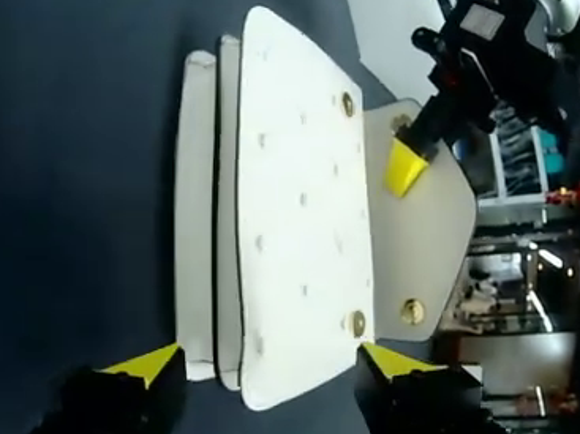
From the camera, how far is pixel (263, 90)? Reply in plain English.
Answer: Seen from the camera, pixel (263, 90) lies at a depth of 14.8 centimeters.
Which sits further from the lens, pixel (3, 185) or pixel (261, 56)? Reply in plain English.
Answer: From the camera's viewpoint, the farther of pixel (261, 56) and pixel (3, 185) is pixel (261, 56).
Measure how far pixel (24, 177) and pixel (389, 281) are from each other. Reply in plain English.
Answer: In the real scene, pixel (24, 177) and pixel (389, 281) are separated by 24.1 centimeters, point to point.
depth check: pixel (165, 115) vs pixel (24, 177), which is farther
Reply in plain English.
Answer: Comparing pixel (165, 115) with pixel (24, 177), the object at greater depth is pixel (165, 115).
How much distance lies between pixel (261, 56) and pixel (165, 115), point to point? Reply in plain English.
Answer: The Euclidean distance from pixel (261, 56) to pixel (165, 115) measures 6.0 centimeters.
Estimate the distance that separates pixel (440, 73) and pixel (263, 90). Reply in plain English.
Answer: The straight-line distance between pixel (440, 73) and pixel (263, 90) is 13.7 centimeters.
